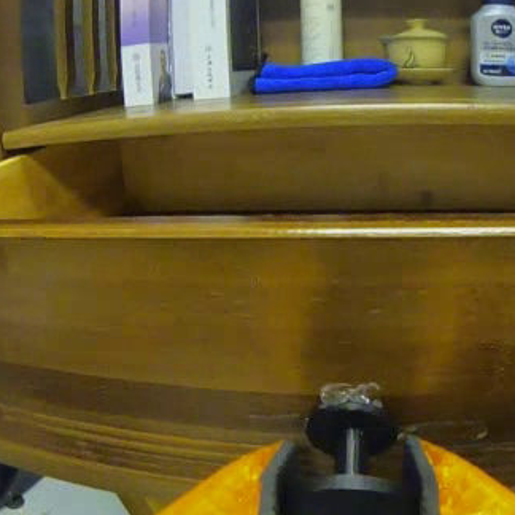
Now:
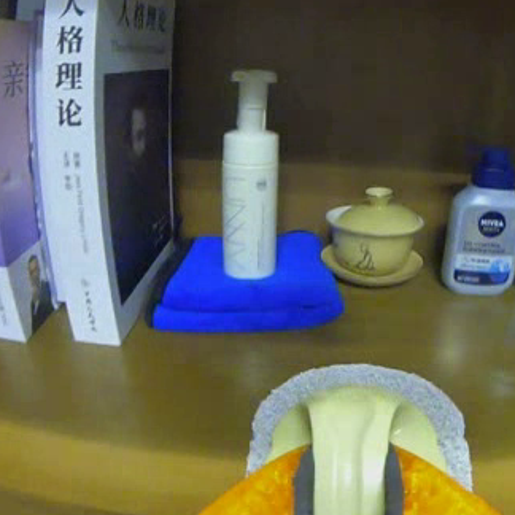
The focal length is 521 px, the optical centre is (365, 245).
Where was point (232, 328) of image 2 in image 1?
[315, 86]
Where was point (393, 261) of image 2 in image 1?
[432, 60]
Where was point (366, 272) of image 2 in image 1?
[413, 67]
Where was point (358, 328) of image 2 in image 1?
[411, 94]
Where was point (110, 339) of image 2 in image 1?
[222, 93]
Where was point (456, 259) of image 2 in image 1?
[480, 56]
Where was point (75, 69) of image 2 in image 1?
out of view
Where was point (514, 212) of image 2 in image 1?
out of view
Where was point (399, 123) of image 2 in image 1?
out of view
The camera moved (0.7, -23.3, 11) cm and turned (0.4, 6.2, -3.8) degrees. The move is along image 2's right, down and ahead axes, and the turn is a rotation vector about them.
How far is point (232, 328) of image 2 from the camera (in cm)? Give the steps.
In image 1: (315, 86)
Lens distortion: too large to triangulate
Depth ~ 34.6 cm
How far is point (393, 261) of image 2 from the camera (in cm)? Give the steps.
In image 1: (432, 60)
Lens distortion: too large to triangulate
Depth ~ 41.8 cm
